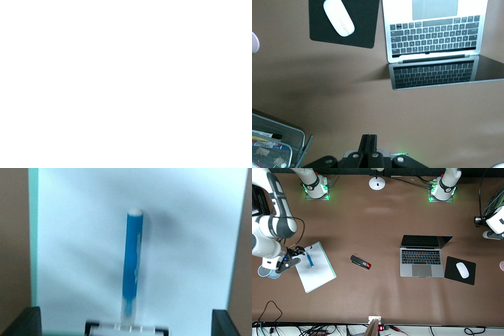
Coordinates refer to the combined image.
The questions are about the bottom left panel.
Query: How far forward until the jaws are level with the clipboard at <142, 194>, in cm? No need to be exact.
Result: About 14 cm
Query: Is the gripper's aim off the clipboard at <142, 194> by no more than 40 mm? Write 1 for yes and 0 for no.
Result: 0
